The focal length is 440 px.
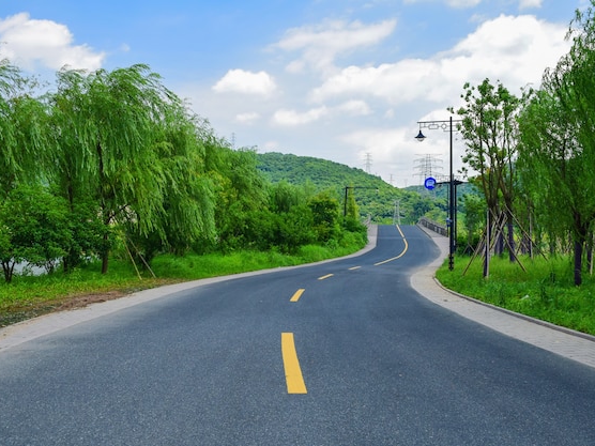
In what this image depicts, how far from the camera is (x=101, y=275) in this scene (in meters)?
16.0

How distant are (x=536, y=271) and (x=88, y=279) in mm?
15771

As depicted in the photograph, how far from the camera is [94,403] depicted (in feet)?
12.3

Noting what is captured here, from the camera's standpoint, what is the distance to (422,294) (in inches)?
526

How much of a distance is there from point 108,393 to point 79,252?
1206 cm

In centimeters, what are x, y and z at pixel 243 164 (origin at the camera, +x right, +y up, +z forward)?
(-406, 443, 3305)

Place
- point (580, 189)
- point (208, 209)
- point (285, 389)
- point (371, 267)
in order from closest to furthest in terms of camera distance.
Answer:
point (285, 389) → point (580, 189) → point (208, 209) → point (371, 267)

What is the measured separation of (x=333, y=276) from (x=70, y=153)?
10.8m

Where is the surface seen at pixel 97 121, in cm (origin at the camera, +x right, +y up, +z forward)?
(-668, 341, 1480)

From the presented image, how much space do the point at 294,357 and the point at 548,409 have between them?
105 inches

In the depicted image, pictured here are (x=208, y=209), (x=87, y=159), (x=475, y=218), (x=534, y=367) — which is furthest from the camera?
(x=475, y=218)

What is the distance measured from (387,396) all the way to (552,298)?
313 inches

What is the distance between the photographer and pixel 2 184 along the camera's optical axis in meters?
13.4

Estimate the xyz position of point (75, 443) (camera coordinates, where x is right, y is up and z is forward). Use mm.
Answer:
(-1528, -1518, 3046)

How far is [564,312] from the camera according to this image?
8.71 meters

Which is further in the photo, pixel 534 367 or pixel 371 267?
pixel 371 267

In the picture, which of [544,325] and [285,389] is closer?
[285,389]

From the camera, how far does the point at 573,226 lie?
11854mm

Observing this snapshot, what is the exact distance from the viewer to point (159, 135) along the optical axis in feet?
58.3

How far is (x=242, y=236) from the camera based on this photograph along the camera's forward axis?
28.2 metres

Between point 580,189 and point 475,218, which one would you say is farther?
point 475,218

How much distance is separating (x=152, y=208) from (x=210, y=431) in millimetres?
14027

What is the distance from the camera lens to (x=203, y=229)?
18864 millimetres
